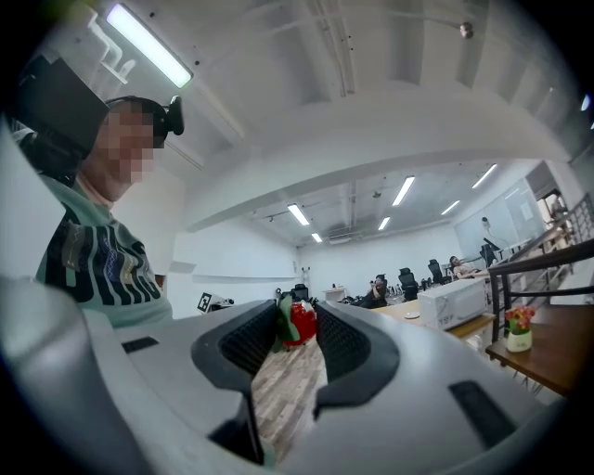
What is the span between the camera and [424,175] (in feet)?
11.015

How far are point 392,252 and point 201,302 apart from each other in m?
6.931

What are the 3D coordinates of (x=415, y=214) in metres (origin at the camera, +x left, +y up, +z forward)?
(-5.456, 0.801, 5.399)

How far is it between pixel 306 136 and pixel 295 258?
588.8cm

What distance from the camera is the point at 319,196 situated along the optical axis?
12.513 ft

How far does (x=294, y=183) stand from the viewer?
1.310 m

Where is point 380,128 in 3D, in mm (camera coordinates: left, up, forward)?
(-862, 1100, 1155)

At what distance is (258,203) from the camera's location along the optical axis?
1539mm

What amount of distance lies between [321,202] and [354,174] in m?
2.898

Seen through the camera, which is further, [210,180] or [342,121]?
[210,180]

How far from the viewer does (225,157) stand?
1877 mm

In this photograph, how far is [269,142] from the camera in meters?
1.607

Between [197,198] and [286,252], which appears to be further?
[286,252]

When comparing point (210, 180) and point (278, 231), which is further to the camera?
point (278, 231)

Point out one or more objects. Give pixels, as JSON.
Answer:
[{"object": "strawberry", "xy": [302, 322]}]

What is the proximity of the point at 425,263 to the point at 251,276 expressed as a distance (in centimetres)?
706.9

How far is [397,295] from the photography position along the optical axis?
190.22 inches

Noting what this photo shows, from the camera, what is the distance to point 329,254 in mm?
6504
